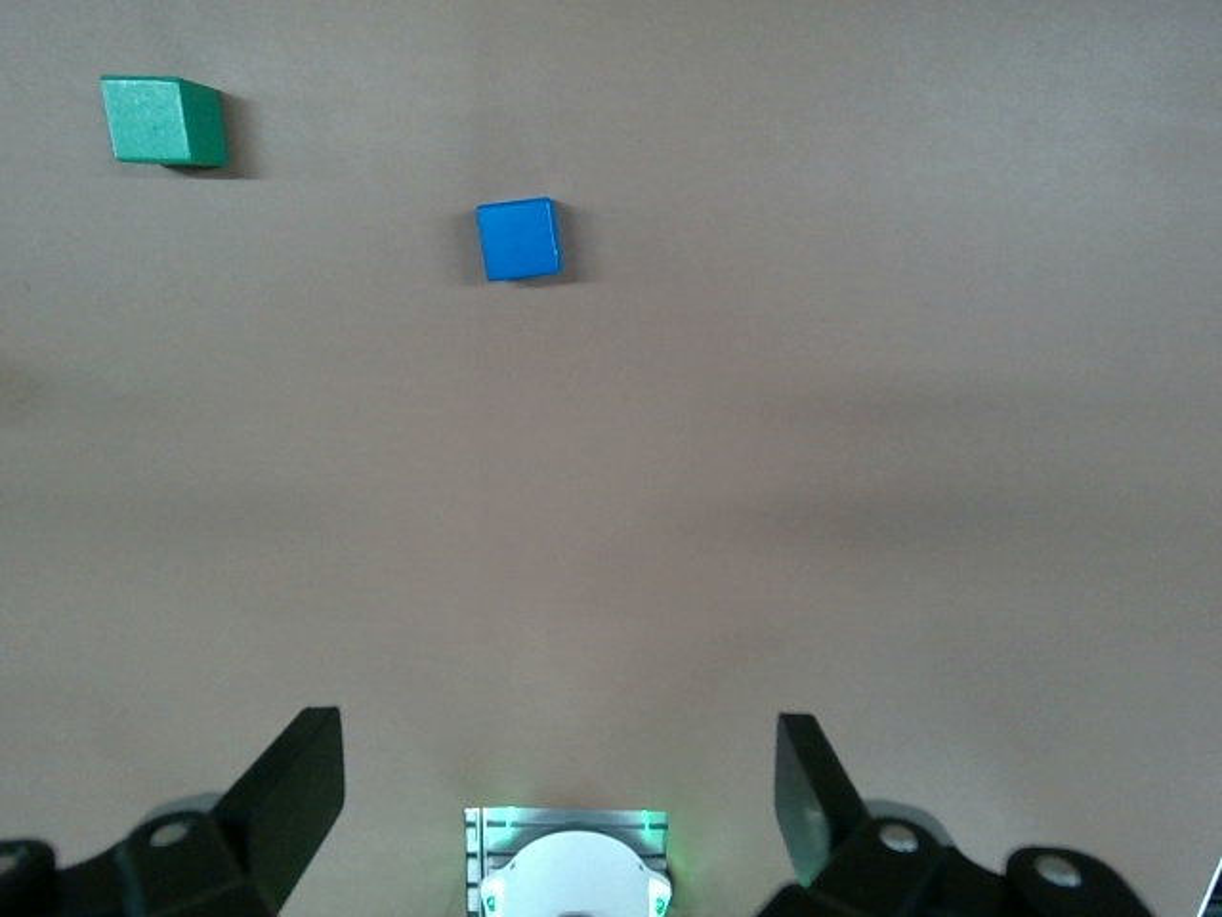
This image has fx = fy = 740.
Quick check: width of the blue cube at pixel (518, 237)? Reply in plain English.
Edge to edge, the blue cube at pixel (518, 237) spans 5.4 cm.
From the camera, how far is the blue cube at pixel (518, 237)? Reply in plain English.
The range from the camera to the blue cube at pixel (518, 237) is 49.4 cm.
